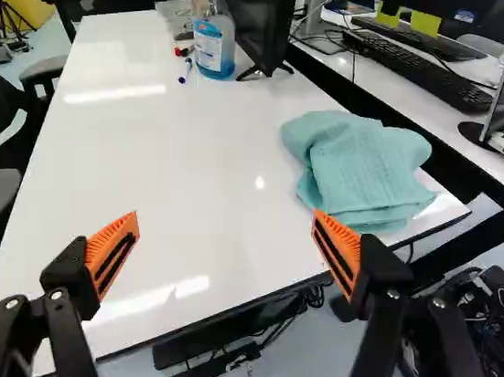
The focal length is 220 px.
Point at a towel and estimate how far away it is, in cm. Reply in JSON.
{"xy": [364, 165], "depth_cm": 28.6}
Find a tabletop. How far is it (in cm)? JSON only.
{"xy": [167, 148], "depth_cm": 37.5}
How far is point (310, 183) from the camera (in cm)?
31.2
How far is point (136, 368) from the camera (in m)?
0.734
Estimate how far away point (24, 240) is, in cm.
26.3
